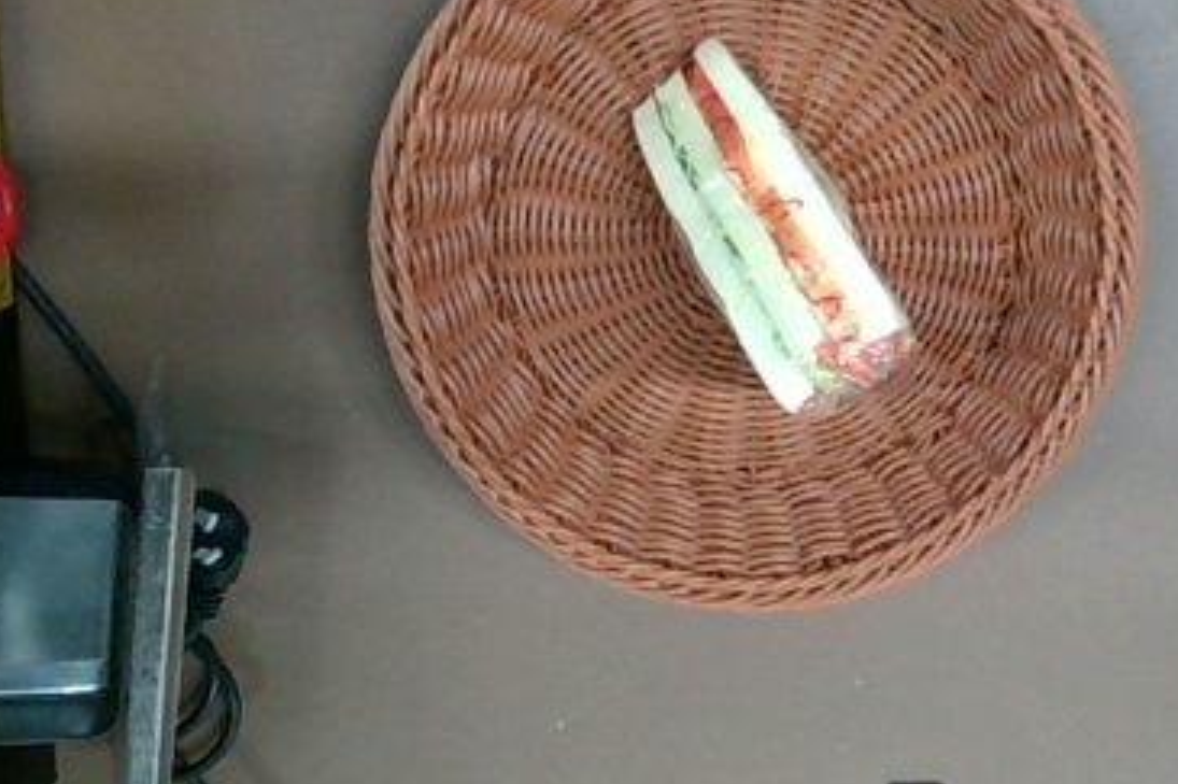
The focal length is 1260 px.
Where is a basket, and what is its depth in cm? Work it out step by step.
Position in the image: (514, 314)
Edges: (369, 229), (1140, 229)
Apparent size = 1140 − 369 = 771 px
Physical size ≈ 29.3 cm
Depth = focal length × physical size ÷ apparent size = 1260 × 29.3 ÷ 771 = 47.9 cm
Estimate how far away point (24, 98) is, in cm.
52.0
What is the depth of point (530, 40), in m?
0.49
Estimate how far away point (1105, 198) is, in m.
0.47
